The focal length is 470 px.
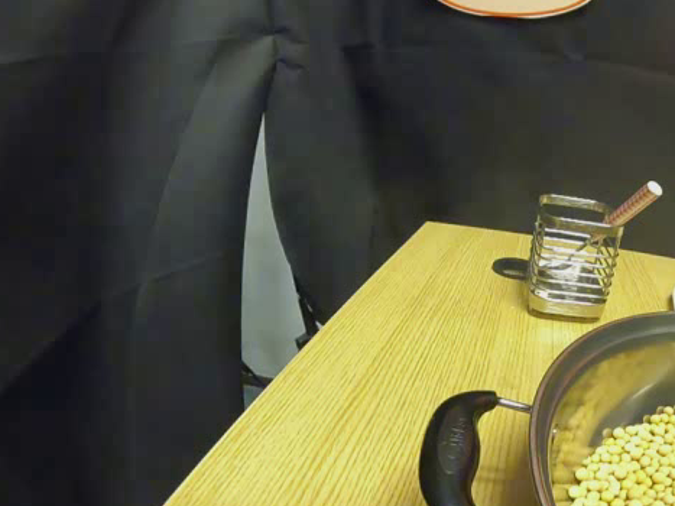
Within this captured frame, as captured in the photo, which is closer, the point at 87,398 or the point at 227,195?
the point at 87,398

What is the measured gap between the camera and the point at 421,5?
0.645 metres

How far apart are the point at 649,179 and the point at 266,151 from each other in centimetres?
60.2

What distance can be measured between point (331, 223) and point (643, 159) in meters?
0.515

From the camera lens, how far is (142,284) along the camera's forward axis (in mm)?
599

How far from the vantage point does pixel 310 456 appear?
231 mm

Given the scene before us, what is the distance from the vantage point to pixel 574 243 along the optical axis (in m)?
0.372

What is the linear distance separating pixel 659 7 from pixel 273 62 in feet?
1.948

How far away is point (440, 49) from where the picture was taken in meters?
0.661

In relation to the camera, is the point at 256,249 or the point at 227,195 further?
the point at 256,249

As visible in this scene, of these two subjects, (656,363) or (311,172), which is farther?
(311,172)

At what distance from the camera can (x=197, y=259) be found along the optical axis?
0.659 meters

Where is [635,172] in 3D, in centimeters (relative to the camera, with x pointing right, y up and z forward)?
(43.6, 15.6, 58.6)

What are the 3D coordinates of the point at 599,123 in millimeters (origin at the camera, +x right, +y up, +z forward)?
(370, 235, 587)

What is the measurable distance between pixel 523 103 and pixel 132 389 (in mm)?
740

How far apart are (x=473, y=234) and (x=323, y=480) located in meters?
0.477

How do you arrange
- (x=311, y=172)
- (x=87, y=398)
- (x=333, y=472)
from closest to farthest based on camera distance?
(x=333, y=472)
(x=87, y=398)
(x=311, y=172)

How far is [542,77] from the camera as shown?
60.2 cm

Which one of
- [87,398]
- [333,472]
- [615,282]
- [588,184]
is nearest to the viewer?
[333,472]

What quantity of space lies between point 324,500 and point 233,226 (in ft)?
1.800

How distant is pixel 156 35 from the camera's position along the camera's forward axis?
0.533 m

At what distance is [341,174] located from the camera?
76.8 centimetres

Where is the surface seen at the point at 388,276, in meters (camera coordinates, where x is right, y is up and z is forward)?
(0.052, -0.028, 0.472)
